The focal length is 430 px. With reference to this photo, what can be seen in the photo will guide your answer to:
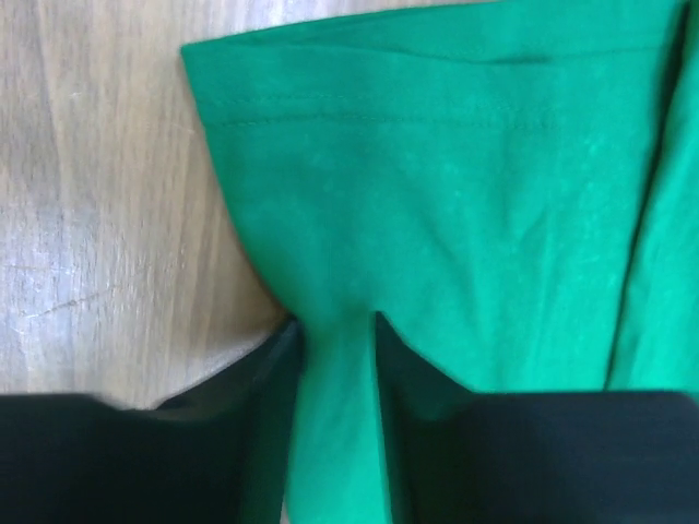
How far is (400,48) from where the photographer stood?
0.13 meters

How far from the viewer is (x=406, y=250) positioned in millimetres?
153

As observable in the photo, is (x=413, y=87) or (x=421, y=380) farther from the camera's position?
(x=413, y=87)

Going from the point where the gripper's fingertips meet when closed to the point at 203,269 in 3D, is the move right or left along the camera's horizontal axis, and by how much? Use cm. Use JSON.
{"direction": "left", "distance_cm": 4.1}

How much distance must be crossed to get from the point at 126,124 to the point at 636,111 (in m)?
0.18

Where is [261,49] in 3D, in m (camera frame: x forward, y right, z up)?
(0.119, -0.025, 0.060)

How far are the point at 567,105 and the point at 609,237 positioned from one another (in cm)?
6.3

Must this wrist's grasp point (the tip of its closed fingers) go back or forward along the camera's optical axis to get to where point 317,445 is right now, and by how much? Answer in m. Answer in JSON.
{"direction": "forward", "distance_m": 0.021}

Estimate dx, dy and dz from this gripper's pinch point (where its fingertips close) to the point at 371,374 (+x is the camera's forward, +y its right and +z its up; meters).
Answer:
(0.017, 0.014, -0.023)

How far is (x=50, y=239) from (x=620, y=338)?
0.761 ft

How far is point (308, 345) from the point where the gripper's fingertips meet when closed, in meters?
0.01

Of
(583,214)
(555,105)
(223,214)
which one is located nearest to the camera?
(223,214)

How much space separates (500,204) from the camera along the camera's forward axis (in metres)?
0.16

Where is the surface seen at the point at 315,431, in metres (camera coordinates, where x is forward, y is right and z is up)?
(0.168, -0.015, -0.066)

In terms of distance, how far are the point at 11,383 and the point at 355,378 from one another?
4.36 inches

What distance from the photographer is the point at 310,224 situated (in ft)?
0.46

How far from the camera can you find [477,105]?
14.4 centimetres

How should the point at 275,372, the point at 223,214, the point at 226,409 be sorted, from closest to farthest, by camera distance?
1. the point at 226,409
2. the point at 275,372
3. the point at 223,214

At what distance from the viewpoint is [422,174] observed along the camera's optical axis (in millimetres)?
146

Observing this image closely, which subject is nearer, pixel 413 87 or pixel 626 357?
pixel 413 87

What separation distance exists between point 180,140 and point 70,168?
0.03 m

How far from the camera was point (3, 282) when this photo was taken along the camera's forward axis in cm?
12.0

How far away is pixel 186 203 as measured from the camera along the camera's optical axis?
0.13 metres

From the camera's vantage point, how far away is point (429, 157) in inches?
5.69

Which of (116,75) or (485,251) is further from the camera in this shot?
(485,251)

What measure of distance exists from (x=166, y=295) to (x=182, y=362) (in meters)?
0.03

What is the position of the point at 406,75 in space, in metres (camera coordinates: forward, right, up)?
(0.134, 0.017, 0.059)
